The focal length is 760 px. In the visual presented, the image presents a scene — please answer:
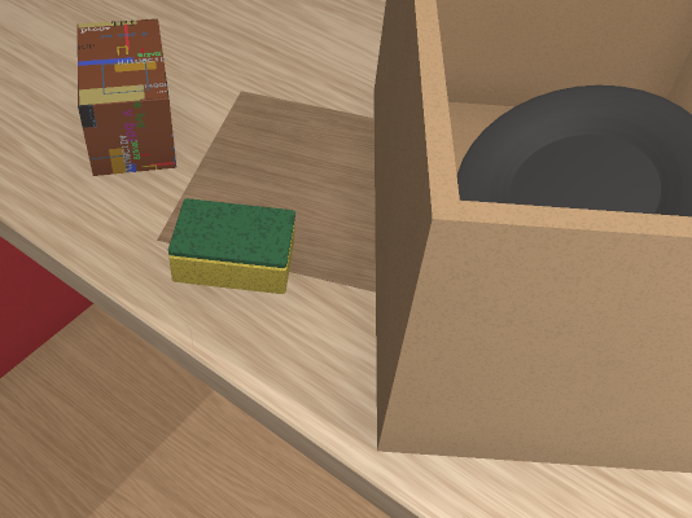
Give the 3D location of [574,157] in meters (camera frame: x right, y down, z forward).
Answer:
(0.185, -0.082, 0.621)

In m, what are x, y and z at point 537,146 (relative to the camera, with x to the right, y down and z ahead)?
(0.159, -0.093, 0.636)

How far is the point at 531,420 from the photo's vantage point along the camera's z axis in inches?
18.58

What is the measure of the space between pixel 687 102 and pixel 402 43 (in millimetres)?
337

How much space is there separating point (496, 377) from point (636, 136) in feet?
0.913

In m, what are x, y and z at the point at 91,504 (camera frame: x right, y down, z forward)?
(-0.393, 0.379, 1.164)

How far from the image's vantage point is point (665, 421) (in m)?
0.469

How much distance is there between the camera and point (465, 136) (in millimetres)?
730

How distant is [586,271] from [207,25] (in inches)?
23.49

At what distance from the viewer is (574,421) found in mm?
472

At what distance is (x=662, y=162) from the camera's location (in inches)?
23.25

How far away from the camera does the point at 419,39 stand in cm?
44.0

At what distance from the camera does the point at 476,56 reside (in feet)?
2.379

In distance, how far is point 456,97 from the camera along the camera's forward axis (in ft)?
2.497

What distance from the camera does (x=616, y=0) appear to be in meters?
0.680
